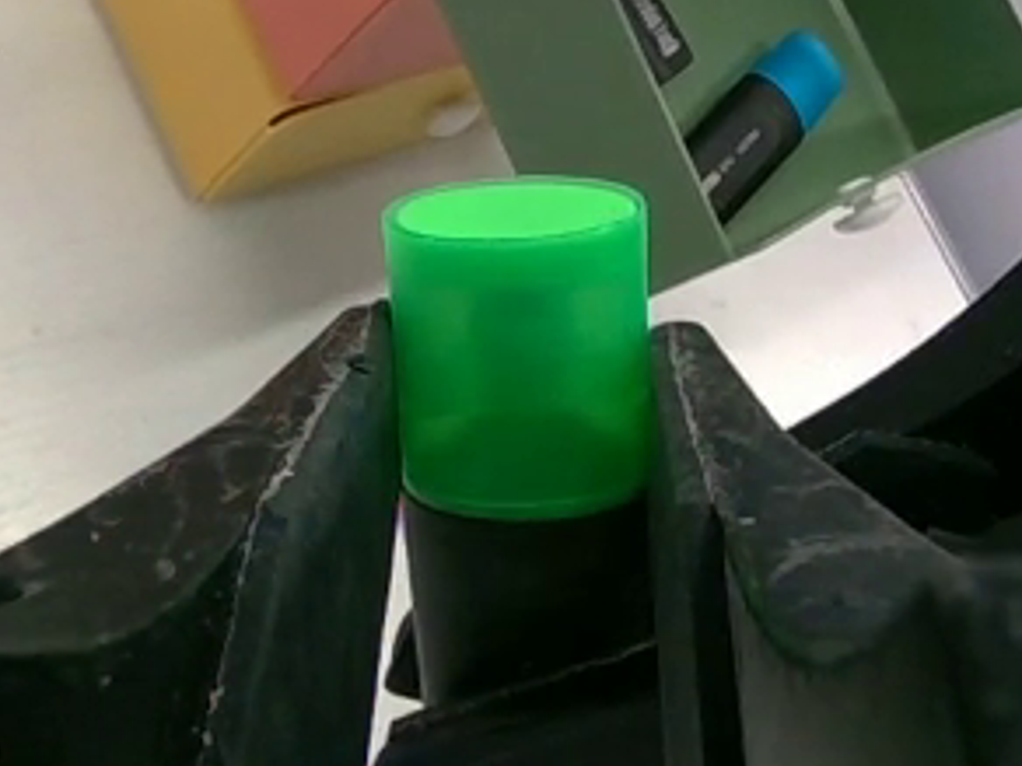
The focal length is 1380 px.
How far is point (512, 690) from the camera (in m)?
0.147
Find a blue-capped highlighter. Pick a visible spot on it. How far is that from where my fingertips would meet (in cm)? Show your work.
Where the fingertips would meet: pixel (526, 349), depth ≈ 14.9 cm
Blue-capped highlighter: pixel (768, 92), depth ≈ 42.1 cm
Ahead = object depth - fingertip depth = 42.1 - 14.9 = 27.2 cm
Right of the fingertips ≈ 6.4 cm
Down from the fingertips ≈ -4.8 cm
Straight-line distance = sqrt(ahead^2 + right^2 + down^2) = sqrt(27.2^2 + 6.4^2 + (-4.8)^2) = 28.4 cm
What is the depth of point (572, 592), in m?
0.142
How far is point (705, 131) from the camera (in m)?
0.409
